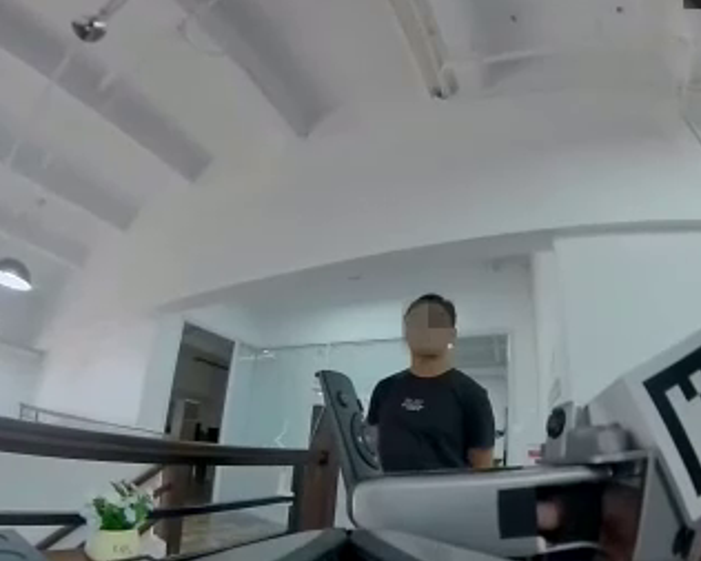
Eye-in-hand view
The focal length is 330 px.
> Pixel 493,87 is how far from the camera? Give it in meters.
2.188 meters.
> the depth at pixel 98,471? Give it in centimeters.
173.5 centimeters.
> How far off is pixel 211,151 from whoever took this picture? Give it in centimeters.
329.6 centimeters.
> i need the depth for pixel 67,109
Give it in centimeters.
256.4 centimeters.
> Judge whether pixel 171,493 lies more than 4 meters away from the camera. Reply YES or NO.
NO.
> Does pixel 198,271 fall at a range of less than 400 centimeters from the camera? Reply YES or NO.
YES.
